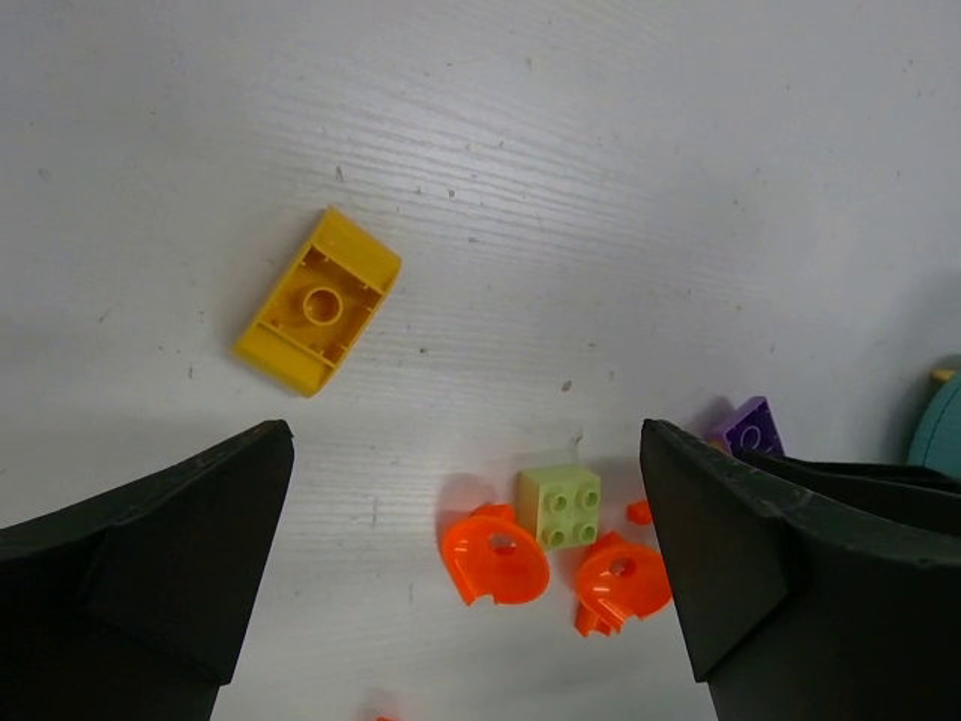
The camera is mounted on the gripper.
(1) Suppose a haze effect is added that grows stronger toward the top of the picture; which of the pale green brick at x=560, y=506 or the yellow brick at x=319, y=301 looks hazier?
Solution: The yellow brick
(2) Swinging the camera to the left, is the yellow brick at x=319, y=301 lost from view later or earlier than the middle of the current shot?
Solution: Later
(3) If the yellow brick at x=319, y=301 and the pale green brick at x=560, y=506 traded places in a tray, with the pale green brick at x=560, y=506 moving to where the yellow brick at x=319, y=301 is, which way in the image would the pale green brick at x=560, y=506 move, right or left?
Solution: Left
